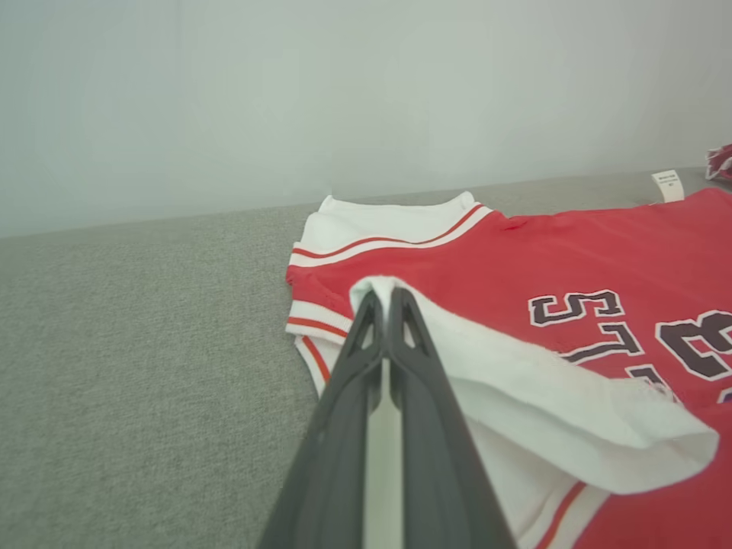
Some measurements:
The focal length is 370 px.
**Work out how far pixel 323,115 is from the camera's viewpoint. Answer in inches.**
18.0 in

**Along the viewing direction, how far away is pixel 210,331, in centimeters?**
20.6 cm

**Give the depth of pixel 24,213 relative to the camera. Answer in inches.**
16.7 in

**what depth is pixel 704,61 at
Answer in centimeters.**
55.4 cm

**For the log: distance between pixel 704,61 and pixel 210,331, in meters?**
0.808 m

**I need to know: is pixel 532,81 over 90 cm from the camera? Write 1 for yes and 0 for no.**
0

